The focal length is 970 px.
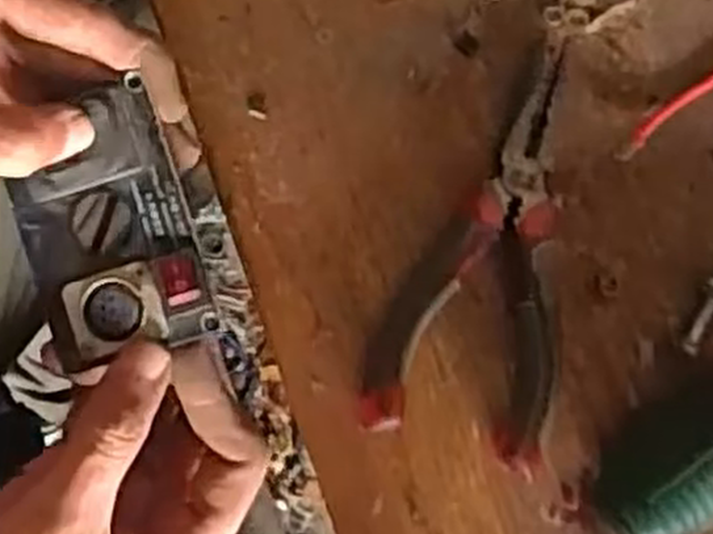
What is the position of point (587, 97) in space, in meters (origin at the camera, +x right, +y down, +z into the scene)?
(0.082, -0.064, 0.374)

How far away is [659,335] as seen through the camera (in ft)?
1.19

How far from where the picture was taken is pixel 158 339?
1.017 ft

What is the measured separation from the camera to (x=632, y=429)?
35.6cm

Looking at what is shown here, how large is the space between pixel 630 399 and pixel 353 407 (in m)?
0.09

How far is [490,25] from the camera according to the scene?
1.236ft

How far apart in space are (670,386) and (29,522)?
8.52 inches

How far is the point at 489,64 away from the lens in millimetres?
373

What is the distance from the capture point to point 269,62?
1.193ft

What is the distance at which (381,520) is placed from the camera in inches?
13.49

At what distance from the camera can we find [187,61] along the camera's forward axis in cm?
36.3

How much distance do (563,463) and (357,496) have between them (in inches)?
2.75

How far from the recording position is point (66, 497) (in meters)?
0.28

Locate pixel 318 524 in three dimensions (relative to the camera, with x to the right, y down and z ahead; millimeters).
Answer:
(-48, 262, 1051)

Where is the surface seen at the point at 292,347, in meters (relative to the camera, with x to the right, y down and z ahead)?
(-0.025, 0.027, 0.346)

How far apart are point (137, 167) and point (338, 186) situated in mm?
81

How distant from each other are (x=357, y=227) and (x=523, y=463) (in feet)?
0.31
